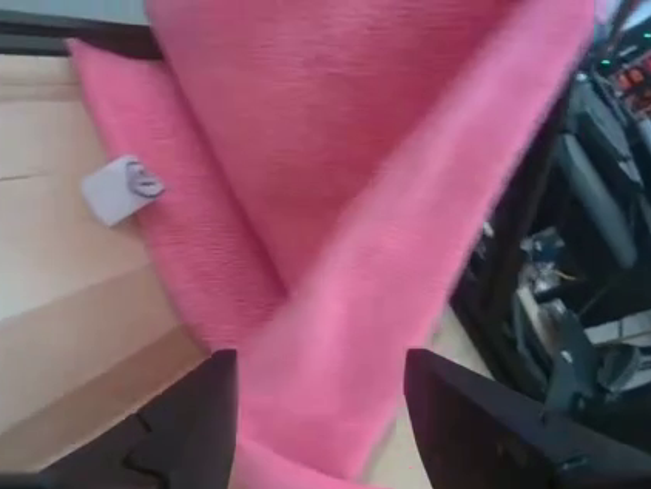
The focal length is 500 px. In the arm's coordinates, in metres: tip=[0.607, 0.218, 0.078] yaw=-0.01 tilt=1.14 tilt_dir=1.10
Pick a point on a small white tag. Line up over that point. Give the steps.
Small white tag: pixel (121, 187)
Spot straight below the gripper: (128, 444)
Error right in the image ≈ -0.026 m
Error up in the image ≈ 0.088 m
Image right, in the arm's axes = (cos(yaw), sin(yaw)) = (cos(-0.01), sin(-0.01)) = (1.000, -0.010)
Image up, in the arm's axes = (-sin(yaw), cos(yaw)) = (0.010, 1.000)
Move = error right * image right + error up * image up = -0.026 * (1.000, -0.010) + 0.088 * (0.010, 1.000) = (-0.025, 0.088) m
New position = tip + move = (0.607, 0.218) + (-0.025, 0.088) = (0.582, 0.306) m
Distance to move = sqrt((-0.025)^2 + 0.088^2) = 0.091 m
Lined up to begin with (within 0.02 m)? 0.091 >= 0.02, so no
